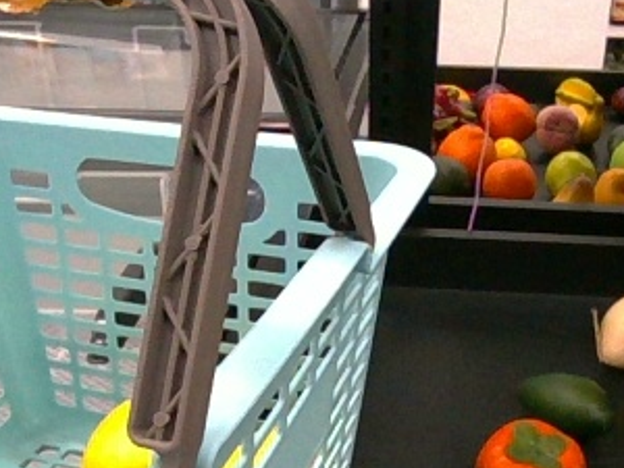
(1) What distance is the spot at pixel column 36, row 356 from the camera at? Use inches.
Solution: Its depth is about 20.5 inches.
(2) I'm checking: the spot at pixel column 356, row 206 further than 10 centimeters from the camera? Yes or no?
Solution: yes
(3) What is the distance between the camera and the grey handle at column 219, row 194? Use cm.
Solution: Estimated at 18.5 centimeters.
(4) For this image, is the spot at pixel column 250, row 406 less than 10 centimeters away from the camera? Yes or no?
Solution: no
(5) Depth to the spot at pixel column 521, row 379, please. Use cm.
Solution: Estimated at 80.6 centimeters.
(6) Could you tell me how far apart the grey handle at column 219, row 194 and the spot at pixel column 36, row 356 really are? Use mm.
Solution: About 378 millimeters apart.
